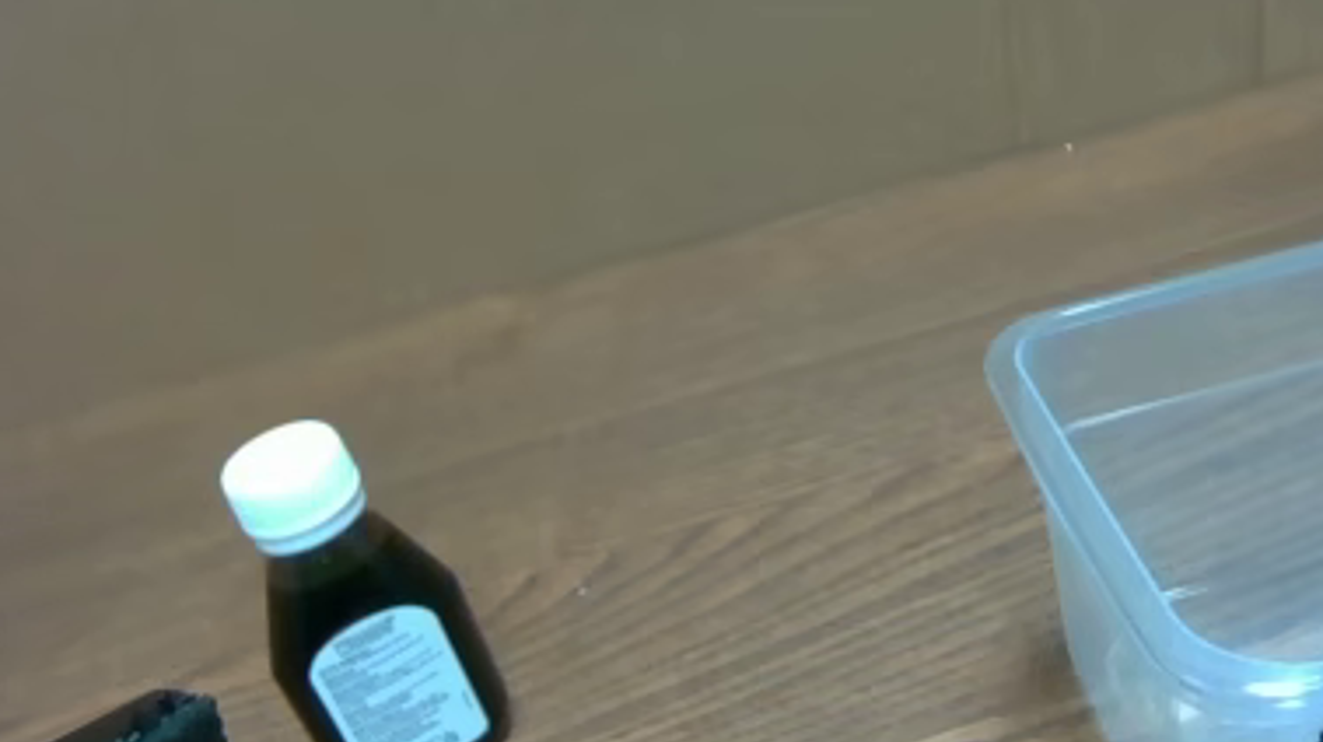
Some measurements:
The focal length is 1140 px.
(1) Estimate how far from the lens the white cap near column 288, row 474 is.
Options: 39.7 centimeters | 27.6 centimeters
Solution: 27.6 centimeters
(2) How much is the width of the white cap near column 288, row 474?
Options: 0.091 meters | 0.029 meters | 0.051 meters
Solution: 0.029 meters
